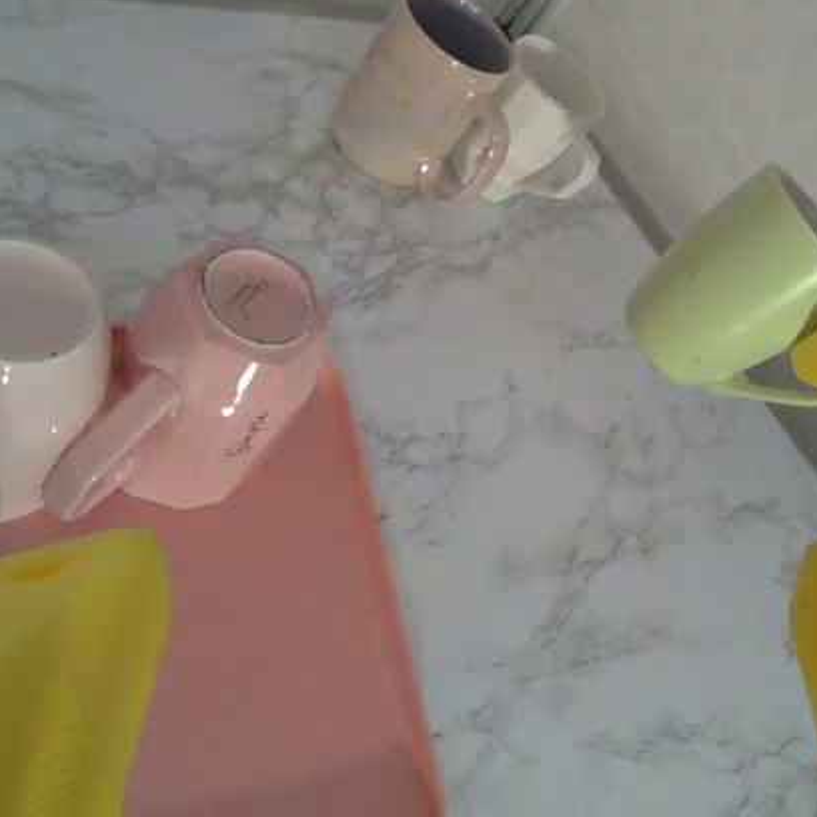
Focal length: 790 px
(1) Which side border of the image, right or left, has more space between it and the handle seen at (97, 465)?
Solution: Right
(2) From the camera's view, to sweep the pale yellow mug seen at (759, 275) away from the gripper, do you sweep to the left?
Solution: No
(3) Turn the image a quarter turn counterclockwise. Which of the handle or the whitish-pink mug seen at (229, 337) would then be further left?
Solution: The whitish-pink mug
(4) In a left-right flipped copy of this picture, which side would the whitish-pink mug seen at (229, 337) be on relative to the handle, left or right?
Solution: Left
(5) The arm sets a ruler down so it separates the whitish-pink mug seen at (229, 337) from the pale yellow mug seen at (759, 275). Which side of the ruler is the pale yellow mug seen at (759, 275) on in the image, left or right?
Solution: Right
